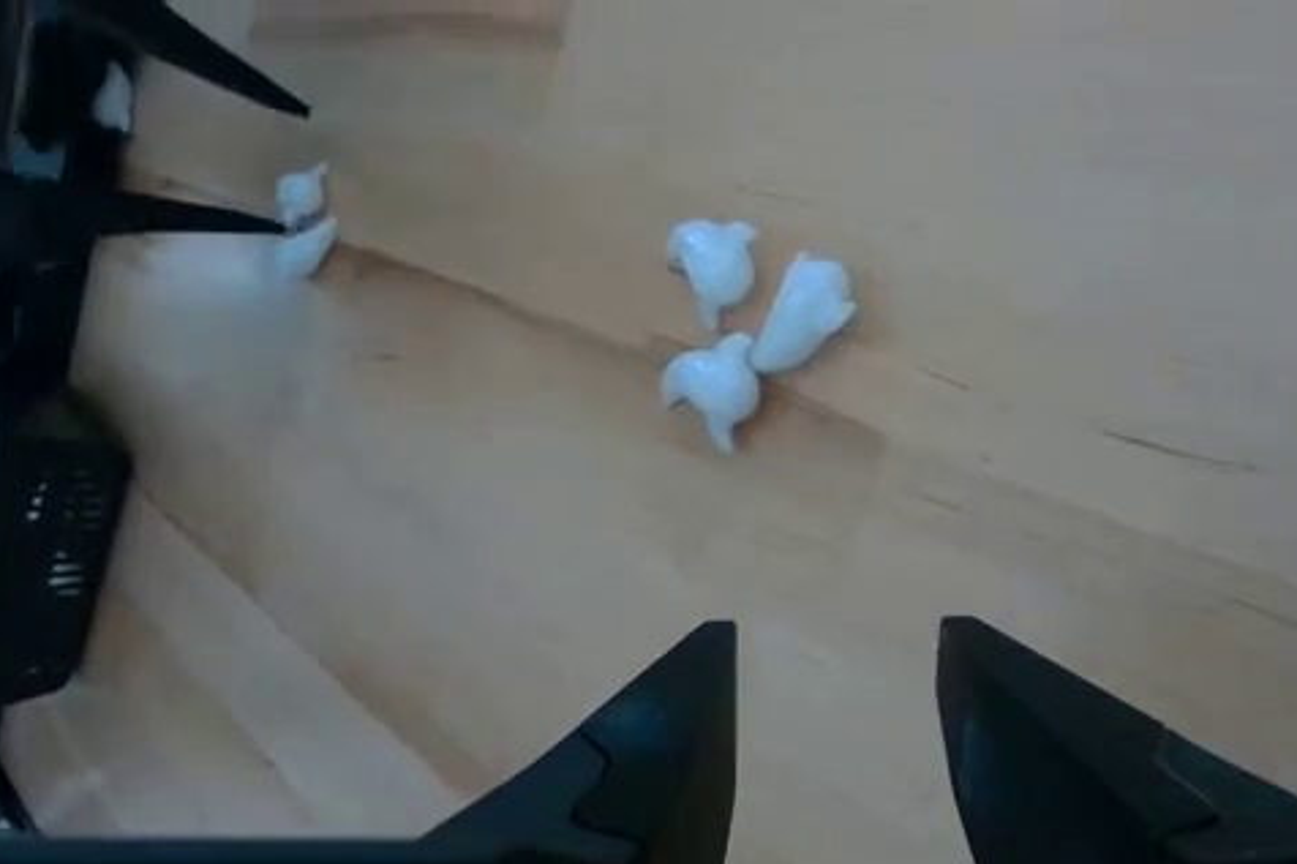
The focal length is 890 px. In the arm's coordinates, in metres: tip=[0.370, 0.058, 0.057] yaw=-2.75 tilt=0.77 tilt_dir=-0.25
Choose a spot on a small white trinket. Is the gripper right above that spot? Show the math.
Small white trinket: at (709, 380)
Spot straight below the gripper: (1038, 620)
Error right in the image ~ -0.069 m
Error up in the image ~ 0.051 m
Image right, in the arm's axes = (cos(yaw), sin(yaw)) = (cos(-2.75), sin(-2.75)) = (-0.924, -0.382)
Image up, in the arm's axes = (-sin(yaw), cos(yaw)) = (0.382, -0.924)
Move = error right * image right + error up * image up = -0.069 * (-0.924, -0.382) + 0.051 * (0.382, -0.924) = (0.083, -0.021) m
Goal = tip + move = (0.370, 0.058) + (0.083, -0.021) = (0.453, 0.037) m
Length of the move = sqrt(0.083**2 + (-0.021)**2) = 0.086 m
Lined up (within 0.02 m)? 0.086 >= 0.02, so no
